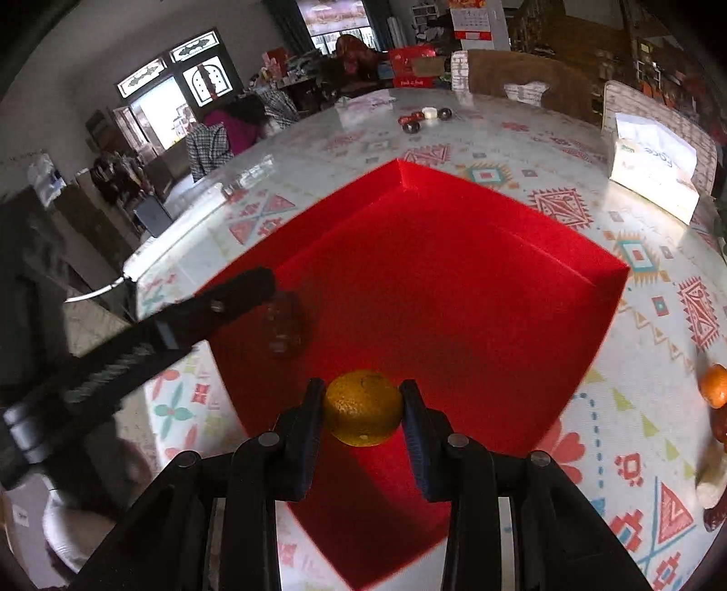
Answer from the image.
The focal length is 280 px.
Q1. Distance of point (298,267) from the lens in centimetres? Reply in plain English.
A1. 23.2 centimeters or so.

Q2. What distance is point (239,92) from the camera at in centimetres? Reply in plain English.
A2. Approximately 333.3 centimeters.

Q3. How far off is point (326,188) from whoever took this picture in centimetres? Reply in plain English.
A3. The camera is 31.2 centimeters from point (326,188).

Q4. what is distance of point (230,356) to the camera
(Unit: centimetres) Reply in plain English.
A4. Somewhere near 18.0 centimeters.

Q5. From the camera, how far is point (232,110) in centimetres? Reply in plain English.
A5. Depth: 74.1 centimeters.

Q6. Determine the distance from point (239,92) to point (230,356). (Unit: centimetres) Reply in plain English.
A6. Somewhere around 535.6 centimeters.

